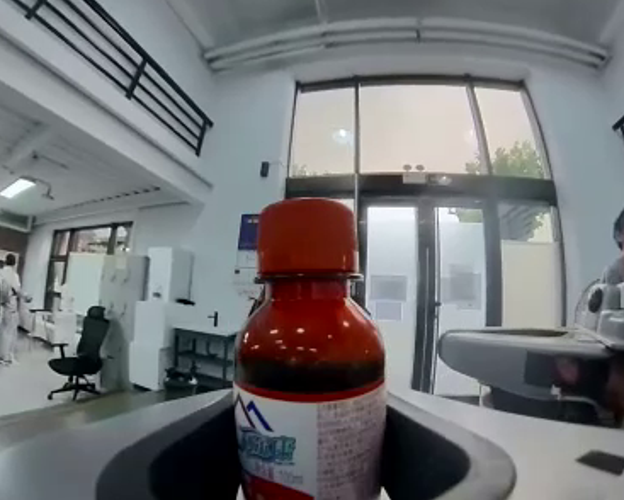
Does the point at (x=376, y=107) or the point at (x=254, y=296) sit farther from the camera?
The point at (x=376, y=107).

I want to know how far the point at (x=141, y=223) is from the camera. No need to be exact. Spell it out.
Three hundred forty-nine centimetres.

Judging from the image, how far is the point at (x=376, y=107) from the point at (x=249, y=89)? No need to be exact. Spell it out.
One hundred ninety-four centimetres.

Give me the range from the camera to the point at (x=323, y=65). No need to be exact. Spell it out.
Three hundred forty-one centimetres.

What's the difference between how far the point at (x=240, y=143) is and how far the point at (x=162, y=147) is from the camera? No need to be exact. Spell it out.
Ninety-four centimetres.

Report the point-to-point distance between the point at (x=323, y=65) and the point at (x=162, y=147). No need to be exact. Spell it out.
Two hundred sixty-two centimetres.

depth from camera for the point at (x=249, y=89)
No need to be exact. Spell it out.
Three hundred fifty-seven centimetres.

